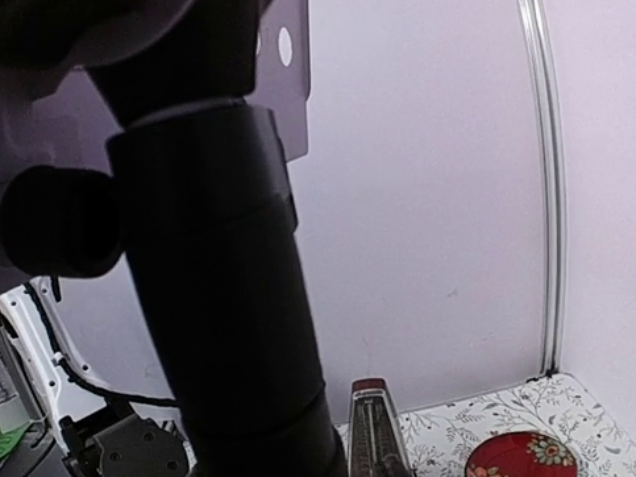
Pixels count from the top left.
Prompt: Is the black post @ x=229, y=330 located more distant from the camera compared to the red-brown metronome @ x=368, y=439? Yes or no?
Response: no

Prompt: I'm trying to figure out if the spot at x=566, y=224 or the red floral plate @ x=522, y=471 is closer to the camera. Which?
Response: the red floral plate @ x=522, y=471

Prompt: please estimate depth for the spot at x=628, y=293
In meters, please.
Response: 0.525 metres

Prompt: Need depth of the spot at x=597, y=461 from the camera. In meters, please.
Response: 0.497 metres

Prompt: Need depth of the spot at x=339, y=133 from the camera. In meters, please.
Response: 0.657 metres

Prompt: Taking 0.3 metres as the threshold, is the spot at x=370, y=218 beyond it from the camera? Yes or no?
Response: yes

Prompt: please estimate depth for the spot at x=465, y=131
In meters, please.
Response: 0.662 metres

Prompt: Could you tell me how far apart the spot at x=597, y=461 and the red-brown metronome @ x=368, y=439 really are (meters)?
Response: 0.350 metres

